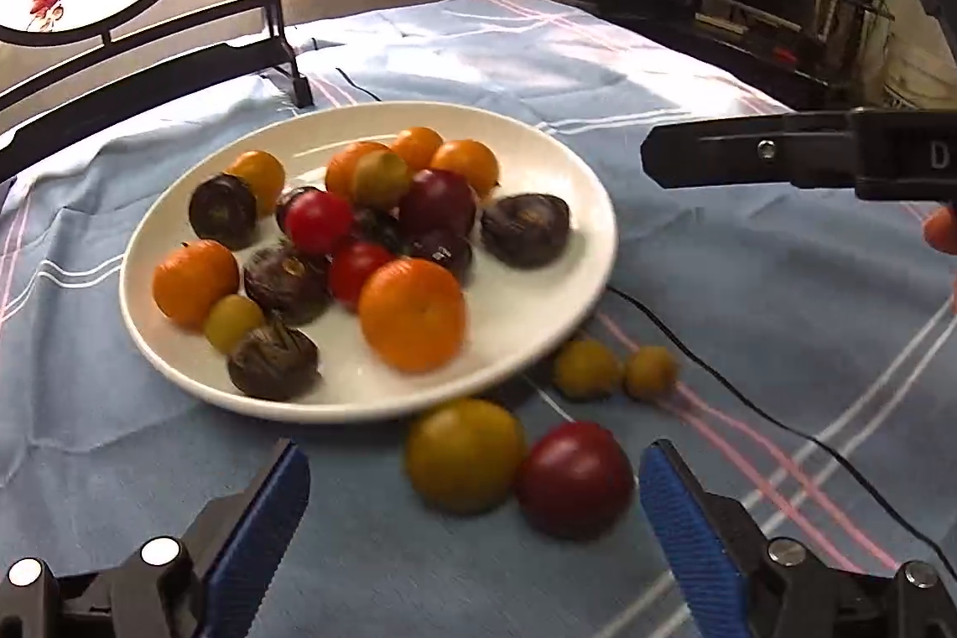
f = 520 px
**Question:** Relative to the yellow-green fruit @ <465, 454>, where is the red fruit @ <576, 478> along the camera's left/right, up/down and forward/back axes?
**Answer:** right: 3.4 centimeters, down: 0.6 centimeters and back: 0.8 centimeters

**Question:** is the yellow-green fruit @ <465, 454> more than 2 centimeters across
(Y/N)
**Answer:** Y

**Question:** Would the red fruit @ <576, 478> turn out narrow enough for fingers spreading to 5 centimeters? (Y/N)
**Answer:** Y

